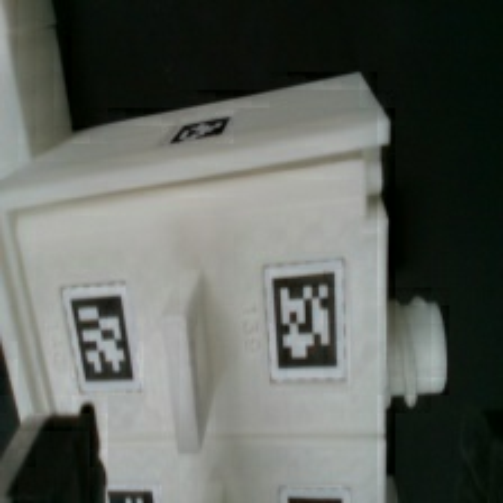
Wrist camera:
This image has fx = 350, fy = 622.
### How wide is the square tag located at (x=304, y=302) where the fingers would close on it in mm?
24 mm

